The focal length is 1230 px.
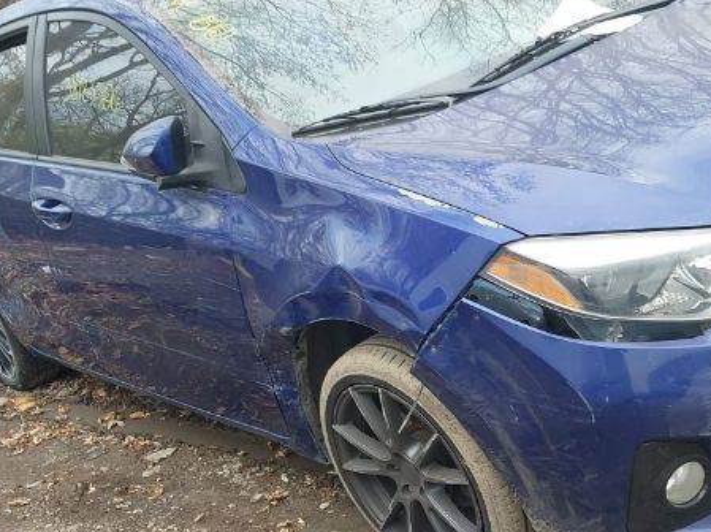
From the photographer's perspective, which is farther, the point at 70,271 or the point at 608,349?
the point at 70,271

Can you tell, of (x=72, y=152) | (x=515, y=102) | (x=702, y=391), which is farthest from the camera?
(x=72, y=152)

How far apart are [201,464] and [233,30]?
160 cm

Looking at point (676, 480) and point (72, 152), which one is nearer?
point (676, 480)

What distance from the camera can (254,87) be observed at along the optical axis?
11.9ft

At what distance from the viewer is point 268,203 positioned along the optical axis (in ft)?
11.1

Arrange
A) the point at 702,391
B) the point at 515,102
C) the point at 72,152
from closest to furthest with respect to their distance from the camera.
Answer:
the point at 702,391, the point at 515,102, the point at 72,152

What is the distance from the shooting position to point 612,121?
10.3 feet

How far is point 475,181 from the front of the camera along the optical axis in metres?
2.97

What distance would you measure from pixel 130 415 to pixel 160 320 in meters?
1.32

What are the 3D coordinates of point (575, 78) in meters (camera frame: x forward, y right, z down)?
(3.46, 0.62, -0.53)

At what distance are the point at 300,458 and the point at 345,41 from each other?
1.46 m

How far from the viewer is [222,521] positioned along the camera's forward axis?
4.07 m

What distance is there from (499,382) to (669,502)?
0.48 metres

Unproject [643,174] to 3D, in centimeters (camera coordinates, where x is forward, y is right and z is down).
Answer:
(285, 68, -22)

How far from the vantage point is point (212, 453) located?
4587 mm

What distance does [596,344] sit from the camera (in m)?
2.65

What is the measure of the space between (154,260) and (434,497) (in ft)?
3.93

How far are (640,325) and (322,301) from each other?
93 centimetres

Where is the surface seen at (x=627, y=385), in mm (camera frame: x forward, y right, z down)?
(2628, 592, 260)

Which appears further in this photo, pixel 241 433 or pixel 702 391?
pixel 241 433

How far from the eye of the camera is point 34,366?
5.66 m

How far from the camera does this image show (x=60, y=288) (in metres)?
4.57
